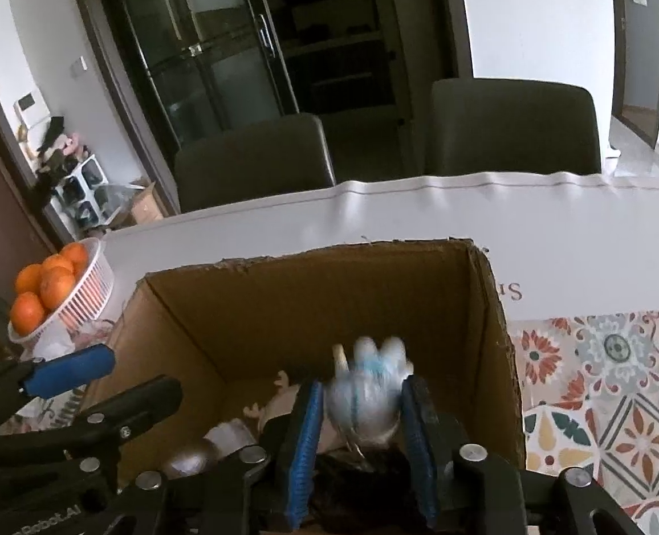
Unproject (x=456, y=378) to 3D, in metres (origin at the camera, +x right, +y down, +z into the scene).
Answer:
(0.101, 0.087, 0.256)

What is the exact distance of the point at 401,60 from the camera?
129.6 centimetres

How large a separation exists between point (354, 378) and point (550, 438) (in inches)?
8.32

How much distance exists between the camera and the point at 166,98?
4.707 ft

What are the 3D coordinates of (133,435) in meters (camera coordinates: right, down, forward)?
(-0.076, 0.061, 0.107)

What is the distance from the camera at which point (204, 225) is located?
0.60 meters

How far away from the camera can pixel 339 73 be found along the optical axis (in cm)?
270.5

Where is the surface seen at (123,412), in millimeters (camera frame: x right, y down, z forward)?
(-79, 52, 108)

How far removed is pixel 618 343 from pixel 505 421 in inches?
9.35

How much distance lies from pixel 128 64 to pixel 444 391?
1846 mm

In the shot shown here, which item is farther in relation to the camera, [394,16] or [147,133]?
[147,133]

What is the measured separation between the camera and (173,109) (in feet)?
4.83

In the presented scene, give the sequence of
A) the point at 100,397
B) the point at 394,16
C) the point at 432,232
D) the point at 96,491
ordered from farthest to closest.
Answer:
the point at 394,16, the point at 432,232, the point at 100,397, the point at 96,491

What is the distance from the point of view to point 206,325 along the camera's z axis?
26.1cm

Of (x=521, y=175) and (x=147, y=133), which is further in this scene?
(x=147, y=133)

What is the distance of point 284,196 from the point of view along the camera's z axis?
59.9 cm

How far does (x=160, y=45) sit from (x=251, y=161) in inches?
47.39

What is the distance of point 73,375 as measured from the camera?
145 millimetres

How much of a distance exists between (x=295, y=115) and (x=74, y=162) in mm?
1540

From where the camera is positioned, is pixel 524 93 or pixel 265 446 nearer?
pixel 265 446

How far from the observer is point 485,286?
0.16 m

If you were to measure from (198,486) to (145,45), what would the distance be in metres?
1.81

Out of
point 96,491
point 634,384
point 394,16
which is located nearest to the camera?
point 96,491
